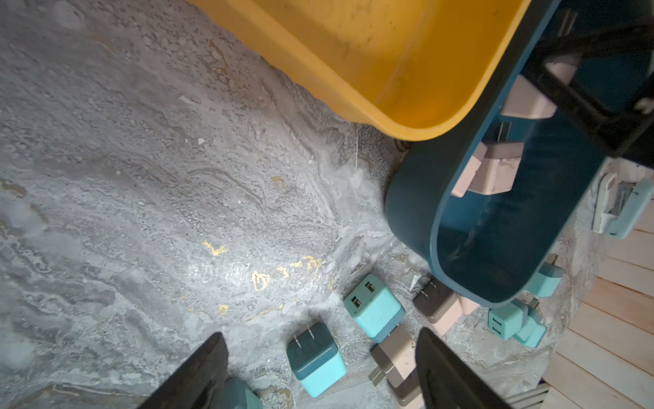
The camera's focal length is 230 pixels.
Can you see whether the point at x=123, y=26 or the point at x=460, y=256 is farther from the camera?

The point at x=460, y=256

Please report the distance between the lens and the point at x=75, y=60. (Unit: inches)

4.3 inches

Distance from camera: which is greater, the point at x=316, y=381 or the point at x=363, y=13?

The point at x=316, y=381

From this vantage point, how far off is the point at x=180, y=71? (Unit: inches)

4.9 inches

